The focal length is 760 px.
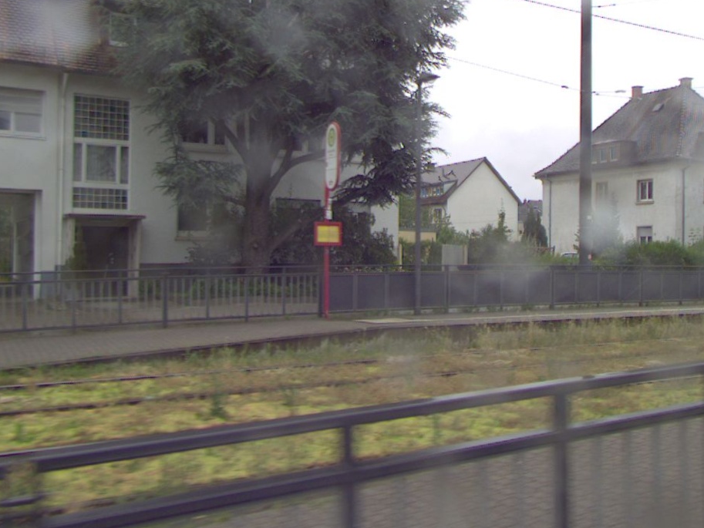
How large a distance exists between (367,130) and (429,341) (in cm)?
866

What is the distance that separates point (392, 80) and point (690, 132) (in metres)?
30.9

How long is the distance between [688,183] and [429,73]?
36.4m

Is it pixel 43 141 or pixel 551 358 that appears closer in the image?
pixel 551 358

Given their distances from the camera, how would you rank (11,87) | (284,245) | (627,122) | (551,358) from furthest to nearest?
1. (627,122)
2. (284,245)
3. (11,87)
4. (551,358)

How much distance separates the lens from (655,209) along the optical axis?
151 ft

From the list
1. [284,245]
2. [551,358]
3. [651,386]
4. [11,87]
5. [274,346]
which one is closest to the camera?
[651,386]

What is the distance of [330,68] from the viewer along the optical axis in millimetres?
19719

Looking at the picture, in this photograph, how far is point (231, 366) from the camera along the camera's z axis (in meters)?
9.50

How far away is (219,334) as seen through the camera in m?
11.0

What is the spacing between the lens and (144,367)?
9605 mm

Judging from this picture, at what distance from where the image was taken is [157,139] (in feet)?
78.9

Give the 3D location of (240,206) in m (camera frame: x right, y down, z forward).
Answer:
(-3.63, -1.82, 25.18)

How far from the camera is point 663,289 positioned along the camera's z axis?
1858 centimetres

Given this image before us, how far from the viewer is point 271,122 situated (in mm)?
19972

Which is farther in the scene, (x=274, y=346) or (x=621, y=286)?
(x=621, y=286)

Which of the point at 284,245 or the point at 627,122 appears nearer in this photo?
the point at 284,245

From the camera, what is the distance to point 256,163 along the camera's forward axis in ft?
71.1

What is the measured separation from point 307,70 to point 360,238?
8.48 meters

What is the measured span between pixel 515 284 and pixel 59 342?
374 inches

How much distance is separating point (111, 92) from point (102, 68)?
1.08 m

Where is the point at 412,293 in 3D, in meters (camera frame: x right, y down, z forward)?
(1.20, 0.55, 14.85)

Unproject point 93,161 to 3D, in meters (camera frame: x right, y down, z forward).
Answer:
(-7.83, -3.02, 23.37)
